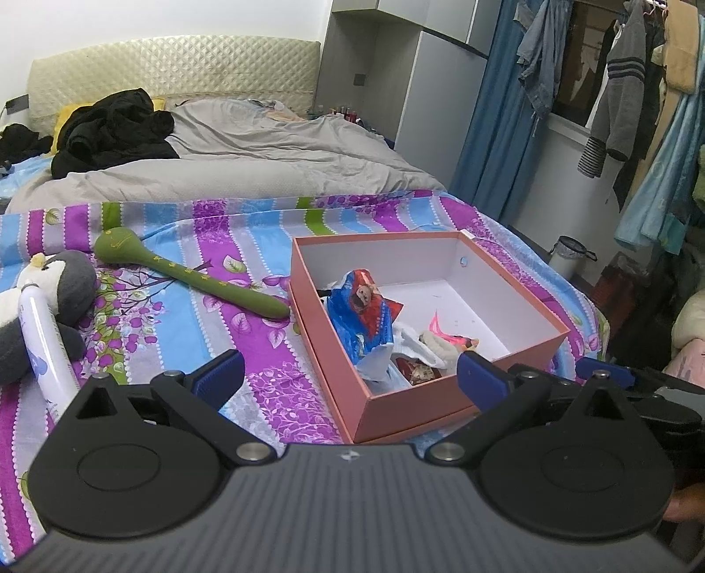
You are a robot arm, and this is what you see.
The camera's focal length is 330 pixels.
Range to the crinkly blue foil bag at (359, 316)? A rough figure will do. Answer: 43 cm
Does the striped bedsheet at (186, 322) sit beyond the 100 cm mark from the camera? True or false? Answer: false
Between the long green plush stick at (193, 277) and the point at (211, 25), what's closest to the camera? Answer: the long green plush stick at (193, 277)
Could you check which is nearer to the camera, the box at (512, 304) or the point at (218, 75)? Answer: the box at (512, 304)
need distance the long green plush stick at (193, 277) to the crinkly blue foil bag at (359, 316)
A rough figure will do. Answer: 30 cm
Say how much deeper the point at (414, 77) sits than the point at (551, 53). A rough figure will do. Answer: 72 cm
